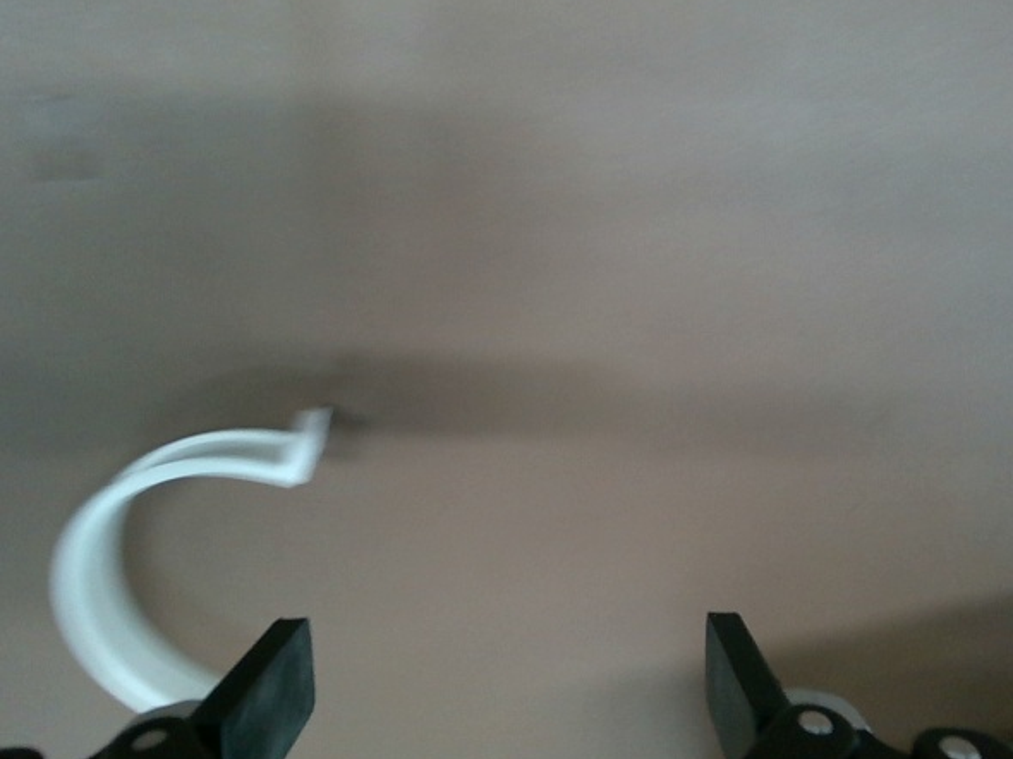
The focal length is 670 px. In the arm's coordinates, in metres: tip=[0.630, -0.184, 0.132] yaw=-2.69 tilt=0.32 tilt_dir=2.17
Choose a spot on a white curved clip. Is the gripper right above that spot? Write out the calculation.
White curved clip: pixel (114, 538)
Where the gripper would land: (515, 395)
Offset right in the picture ≈ -0.188 m
Offset up in the picture ≈ -0.063 m
Picture right, in the arm's axes = (cos(yaw), sin(yaw)) = (cos(-2.69), sin(-2.69)) = (-0.900, -0.436)
Picture up, in the arm's axes = (-sin(yaw), cos(yaw)) = (0.436, -0.900)
Move = offset right * picture right + offset up * picture up = -0.188 * (-0.900, -0.436) + (-0.063) * (0.436, -0.900) = (0.142, 0.139) m
New position = tip + move = (0.630, -0.184) + (0.142, 0.139) = (0.772, -0.045) m
Length of the move = sqrt(0.142^2 + 0.139^2) = 0.199 m
Lined up (within 0.02 m)? 0.199 >= 0.02, so no
